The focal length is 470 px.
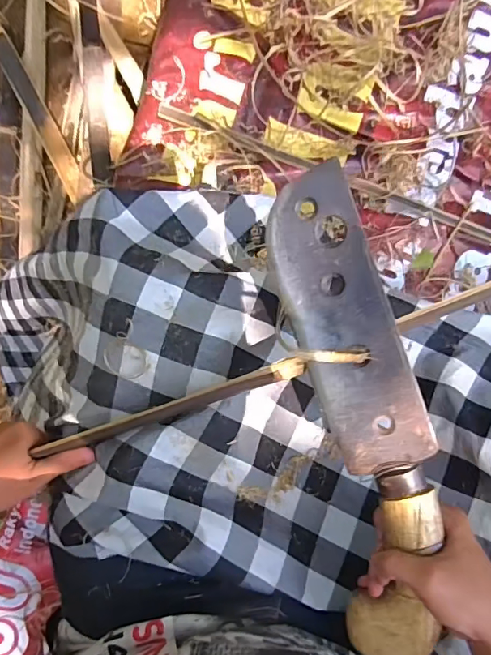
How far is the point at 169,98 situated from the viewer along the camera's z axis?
0.611 metres

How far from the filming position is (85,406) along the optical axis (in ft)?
1.352

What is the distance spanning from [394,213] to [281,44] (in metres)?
0.224

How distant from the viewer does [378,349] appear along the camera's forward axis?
32.6cm

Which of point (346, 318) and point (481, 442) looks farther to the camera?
point (481, 442)

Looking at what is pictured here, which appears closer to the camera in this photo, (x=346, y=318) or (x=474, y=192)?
(x=346, y=318)

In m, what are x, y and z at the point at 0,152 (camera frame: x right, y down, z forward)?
(-0.483, -0.332, 1.033)

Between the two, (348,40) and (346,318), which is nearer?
(346,318)

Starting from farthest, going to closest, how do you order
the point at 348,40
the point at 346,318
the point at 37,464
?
the point at 348,40, the point at 37,464, the point at 346,318

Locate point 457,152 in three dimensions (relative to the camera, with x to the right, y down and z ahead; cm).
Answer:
(25.0, -19.8, 58.0)

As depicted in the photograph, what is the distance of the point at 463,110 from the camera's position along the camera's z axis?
59.4 centimetres

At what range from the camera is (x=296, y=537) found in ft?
1.306

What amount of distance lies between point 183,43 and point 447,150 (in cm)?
33.4

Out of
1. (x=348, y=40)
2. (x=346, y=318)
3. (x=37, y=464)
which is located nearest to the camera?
(x=346, y=318)

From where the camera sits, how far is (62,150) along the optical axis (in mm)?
863

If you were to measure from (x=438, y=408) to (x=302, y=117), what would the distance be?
1.221 feet

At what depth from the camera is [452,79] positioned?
594mm

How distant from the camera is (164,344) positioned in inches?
15.23

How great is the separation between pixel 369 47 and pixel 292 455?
47.1 centimetres

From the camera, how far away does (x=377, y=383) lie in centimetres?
32.8

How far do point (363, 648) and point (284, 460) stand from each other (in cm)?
16.7

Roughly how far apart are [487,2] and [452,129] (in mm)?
149

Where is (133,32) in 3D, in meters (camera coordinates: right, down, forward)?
(-0.209, -0.546, 1.015)
